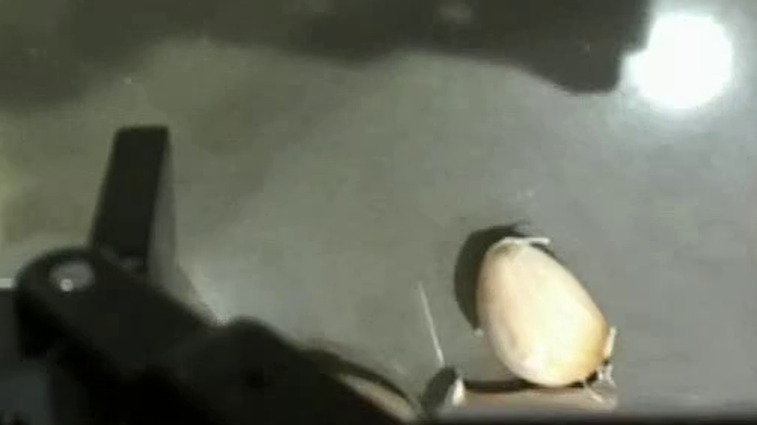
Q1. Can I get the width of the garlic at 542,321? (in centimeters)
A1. I'd say 2.0 cm.

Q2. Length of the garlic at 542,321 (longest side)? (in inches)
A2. It's about 1.2 in long.

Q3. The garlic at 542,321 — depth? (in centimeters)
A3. The garlic at 542,321 sits about 20.1 cm away.

